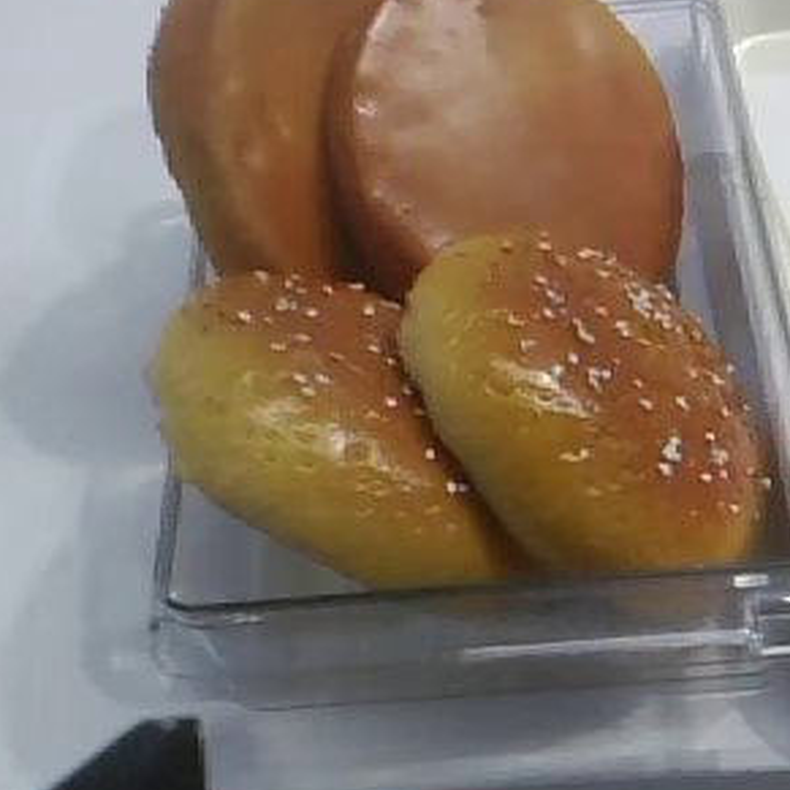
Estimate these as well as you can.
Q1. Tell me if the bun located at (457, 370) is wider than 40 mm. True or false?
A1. true

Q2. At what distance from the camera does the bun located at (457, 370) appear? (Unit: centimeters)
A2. 24.7 cm

